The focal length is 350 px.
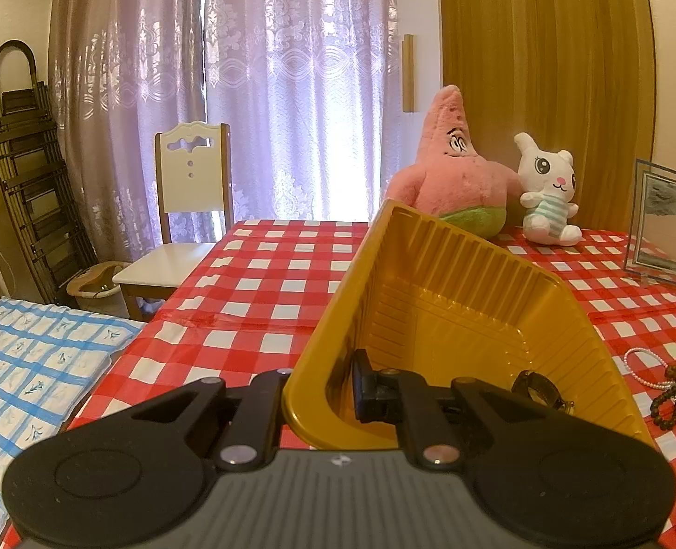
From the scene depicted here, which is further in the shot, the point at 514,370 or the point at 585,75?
the point at 585,75

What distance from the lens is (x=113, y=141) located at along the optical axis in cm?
136.7

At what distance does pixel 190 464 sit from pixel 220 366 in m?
0.243

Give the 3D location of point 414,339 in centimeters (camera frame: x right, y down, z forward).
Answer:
(5.8, 4.9, 25.6)

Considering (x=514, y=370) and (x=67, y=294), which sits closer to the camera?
(x=514, y=370)

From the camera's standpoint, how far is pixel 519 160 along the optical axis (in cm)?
53.1

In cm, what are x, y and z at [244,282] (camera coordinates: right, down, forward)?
(-11.4, 1.0, 41.3)

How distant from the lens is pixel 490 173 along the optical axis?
0.457 m

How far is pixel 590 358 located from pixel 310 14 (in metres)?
1.487

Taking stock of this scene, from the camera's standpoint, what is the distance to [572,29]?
0.403 metres

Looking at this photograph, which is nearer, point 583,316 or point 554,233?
point 583,316

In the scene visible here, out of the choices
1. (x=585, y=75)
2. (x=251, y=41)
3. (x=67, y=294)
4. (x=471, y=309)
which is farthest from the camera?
(x=67, y=294)

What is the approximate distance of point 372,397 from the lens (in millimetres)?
96

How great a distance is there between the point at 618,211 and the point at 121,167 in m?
1.941

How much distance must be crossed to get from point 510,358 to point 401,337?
0.109m

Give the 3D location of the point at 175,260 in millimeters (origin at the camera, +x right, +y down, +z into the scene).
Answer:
(-673, -59, 1329)

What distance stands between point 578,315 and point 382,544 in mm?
280

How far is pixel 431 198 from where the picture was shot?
46.3cm

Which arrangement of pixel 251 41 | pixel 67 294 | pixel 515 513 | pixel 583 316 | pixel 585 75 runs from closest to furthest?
pixel 515 513 → pixel 583 316 → pixel 585 75 → pixel 251 41 → pixel 67 294

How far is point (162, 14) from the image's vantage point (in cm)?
108.5

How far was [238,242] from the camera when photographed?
526 millimetres

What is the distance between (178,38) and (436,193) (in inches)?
56.12

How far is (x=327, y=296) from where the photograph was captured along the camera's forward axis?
1.266 ft
